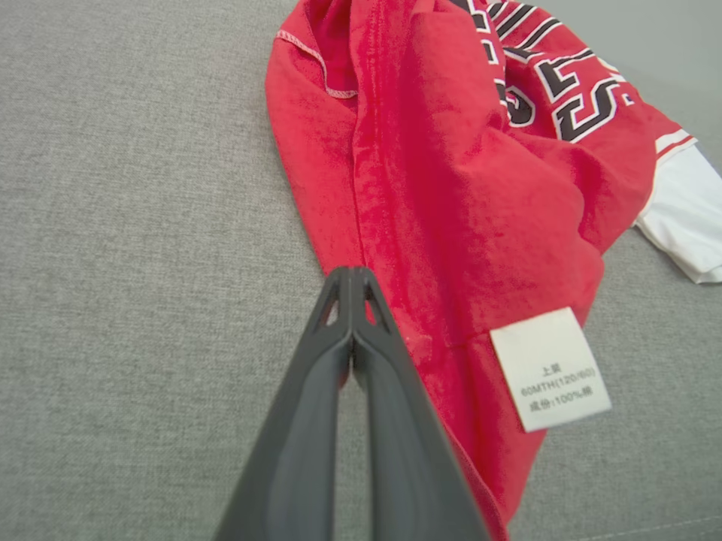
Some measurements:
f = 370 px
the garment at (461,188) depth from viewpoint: 5.2 in
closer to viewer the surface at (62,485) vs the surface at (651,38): the surface at (62,485)
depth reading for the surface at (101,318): 4.8 in
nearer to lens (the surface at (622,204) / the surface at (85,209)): the surface at (85,209)
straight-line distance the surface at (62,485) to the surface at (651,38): 44.6 in
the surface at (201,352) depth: 5.0 in
